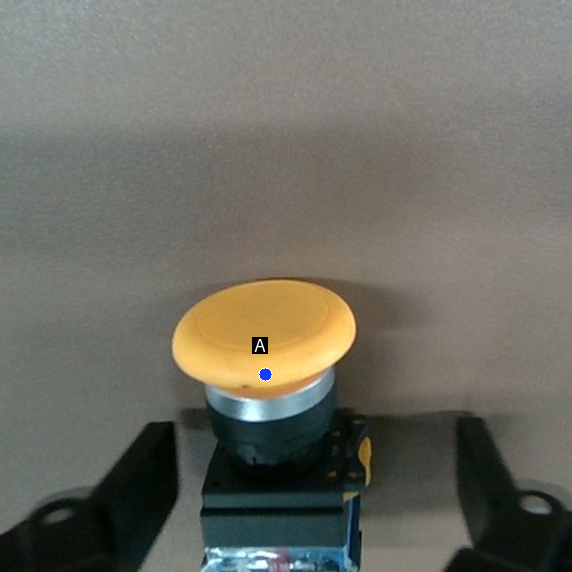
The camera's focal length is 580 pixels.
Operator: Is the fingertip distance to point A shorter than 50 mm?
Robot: No
